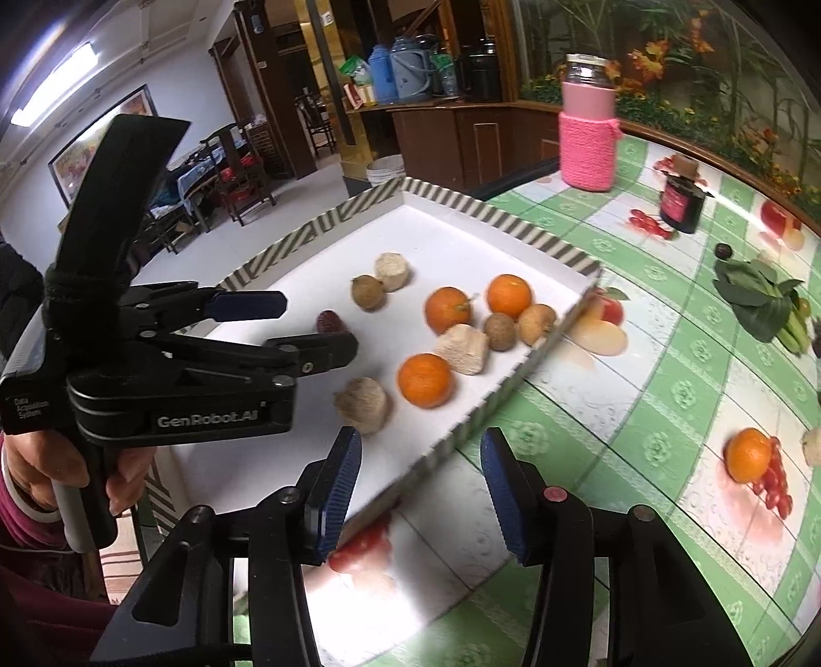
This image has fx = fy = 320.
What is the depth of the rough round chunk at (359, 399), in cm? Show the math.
True span ~ 3.1 cm
Opposite edges: (346, 384), (384, 426)
Span in pixels = sqrt((384 - 346)**2 + (426 - 384)**2) = 57 px
Depth = focal length * true span / span in pixels = 320 * 3.1 / 57 = 17.4 cm
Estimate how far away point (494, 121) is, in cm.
104.4
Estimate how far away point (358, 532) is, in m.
0.144
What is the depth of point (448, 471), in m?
0.159
